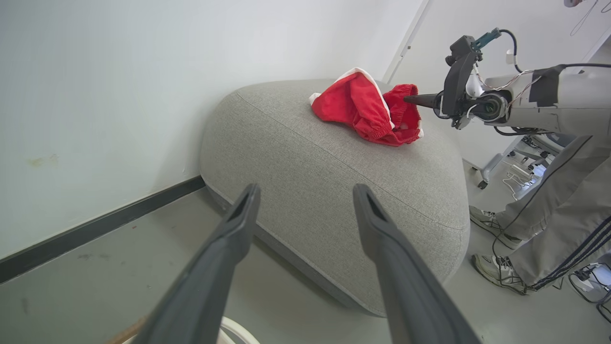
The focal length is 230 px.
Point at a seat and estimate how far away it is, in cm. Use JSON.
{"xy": [310, 158], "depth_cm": 40.4}
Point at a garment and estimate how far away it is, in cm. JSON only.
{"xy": [363, 108], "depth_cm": 39.8}
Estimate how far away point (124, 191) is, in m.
0.459
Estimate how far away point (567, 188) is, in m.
0.854
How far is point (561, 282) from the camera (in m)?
1.006
